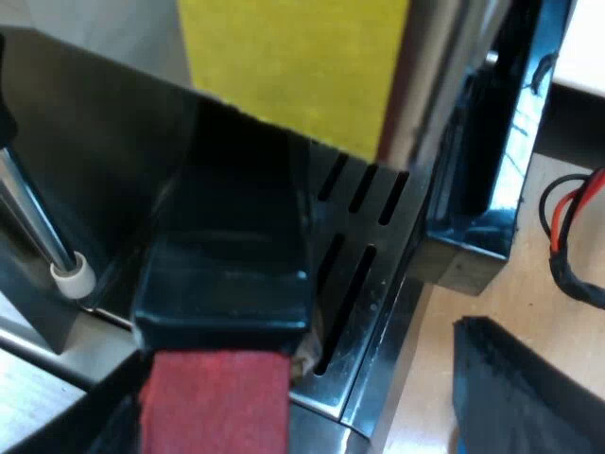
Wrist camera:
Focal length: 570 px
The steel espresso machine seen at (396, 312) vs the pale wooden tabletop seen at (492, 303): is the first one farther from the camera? nope
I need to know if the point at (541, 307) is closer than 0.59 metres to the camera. yep
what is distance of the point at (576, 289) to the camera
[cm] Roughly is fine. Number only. 32
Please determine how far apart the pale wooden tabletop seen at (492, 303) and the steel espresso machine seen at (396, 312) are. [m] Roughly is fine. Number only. 0.09
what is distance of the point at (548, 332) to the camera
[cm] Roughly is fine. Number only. 31
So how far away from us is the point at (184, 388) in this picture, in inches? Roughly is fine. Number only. 3
